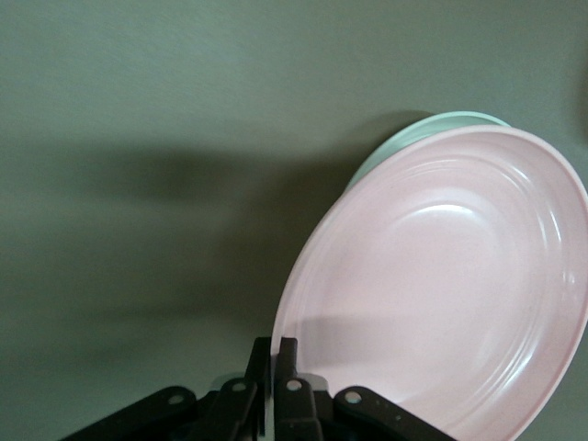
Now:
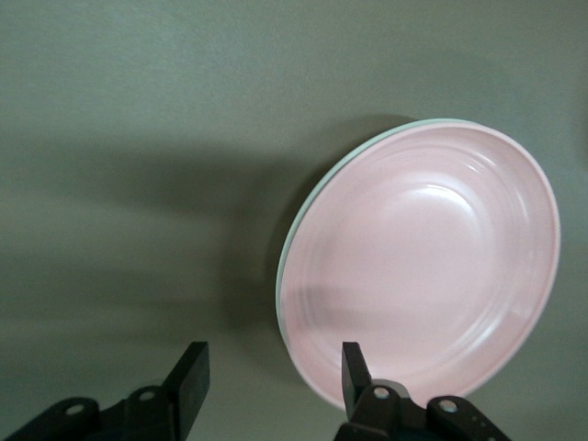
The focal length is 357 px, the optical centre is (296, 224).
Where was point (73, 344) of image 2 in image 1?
[161, 322]
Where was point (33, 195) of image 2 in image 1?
[128, 199]
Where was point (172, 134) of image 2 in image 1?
[234, 141]
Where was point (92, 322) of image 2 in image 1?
[175, 303]
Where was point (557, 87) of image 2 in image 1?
[547, 74]
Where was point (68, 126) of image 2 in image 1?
[153, 141]
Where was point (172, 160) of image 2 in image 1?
[235, 162]
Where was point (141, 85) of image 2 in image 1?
[209, 103]
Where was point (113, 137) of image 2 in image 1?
[188, 147]
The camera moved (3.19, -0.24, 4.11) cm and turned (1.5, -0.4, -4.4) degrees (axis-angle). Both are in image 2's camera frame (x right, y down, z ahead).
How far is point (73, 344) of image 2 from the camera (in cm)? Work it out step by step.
Match in image 1: (161, 322)
Lens distortion: small
Corrected for the turn = (161, 322) rotated by (-1.5, 0.4, 4.4) degrees = (155, 321)
Parallax in x = 155 - 73 = 82 px
Pixels from centre = 155 - 296 = -141 px
Depth = (focal length × move right - pixels from centre × move ahead) / parallax = (357 × 3.19 - (-141) × 4.11) / 82 = (1138.83 - (-579.51)) / 82 = 1718.34 / 82 = 21.0 cm
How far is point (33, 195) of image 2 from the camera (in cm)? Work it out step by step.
Match in image 1: (128, 199)
Lens distortion: small
Corrected for the turn = (128, 199) rotated by (-1.5, 0.4, 4.4) degrees = (133, 196)
Parallax in x = 133 - 33 = 100 px
Pixels from centre = 133 - 296 = -163 px
Depth = (focal length × move right - pixels from centre × move ahead) / parallax = (357 × 3.19 - (-163) × 4.11) / 100 = (1138.83 - (-669.93)) / 100 = 1808.76 / 100 = 18.1 cm
